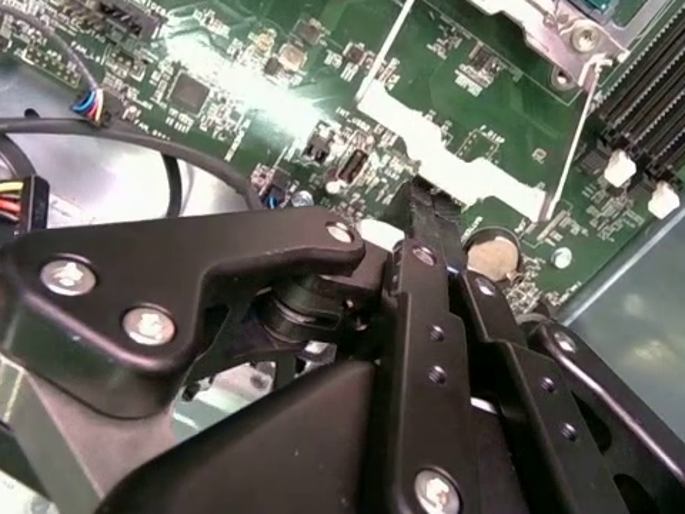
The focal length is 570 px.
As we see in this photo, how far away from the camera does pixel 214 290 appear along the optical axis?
91 millimetres

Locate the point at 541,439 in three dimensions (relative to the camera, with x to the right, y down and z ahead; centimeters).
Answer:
(2.9, 2.7, 8.2)

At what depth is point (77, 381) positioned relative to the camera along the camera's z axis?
6.9cm

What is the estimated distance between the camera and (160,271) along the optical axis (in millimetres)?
83

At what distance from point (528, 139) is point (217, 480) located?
163mm

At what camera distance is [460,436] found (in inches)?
2.99

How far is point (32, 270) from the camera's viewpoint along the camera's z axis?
0.072 m

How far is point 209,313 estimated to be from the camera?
9.9 cm

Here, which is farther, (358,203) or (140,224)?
(358,203)

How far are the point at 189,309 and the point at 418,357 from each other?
0.035 m

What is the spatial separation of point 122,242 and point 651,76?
0.167 metres

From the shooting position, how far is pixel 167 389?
0.072 meters

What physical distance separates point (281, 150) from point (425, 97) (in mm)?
53

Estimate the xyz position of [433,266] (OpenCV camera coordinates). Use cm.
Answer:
(2.0, 0.2, 12.5)

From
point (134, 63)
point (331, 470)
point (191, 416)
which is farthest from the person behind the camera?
point (134, 63)

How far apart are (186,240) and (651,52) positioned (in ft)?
0.515

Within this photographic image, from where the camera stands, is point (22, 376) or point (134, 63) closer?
point (22, 376)

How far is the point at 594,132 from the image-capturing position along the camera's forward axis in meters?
0.181

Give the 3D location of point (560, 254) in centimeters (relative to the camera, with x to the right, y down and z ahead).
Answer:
(8.3, -0.1, 21.1)

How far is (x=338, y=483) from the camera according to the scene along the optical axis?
69 millimetres

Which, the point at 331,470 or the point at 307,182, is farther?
the point at 307,182

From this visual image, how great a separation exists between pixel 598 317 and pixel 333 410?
160mm

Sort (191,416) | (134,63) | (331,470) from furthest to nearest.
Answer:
1. (134,63)
2. (191,416)
3. (331,470)
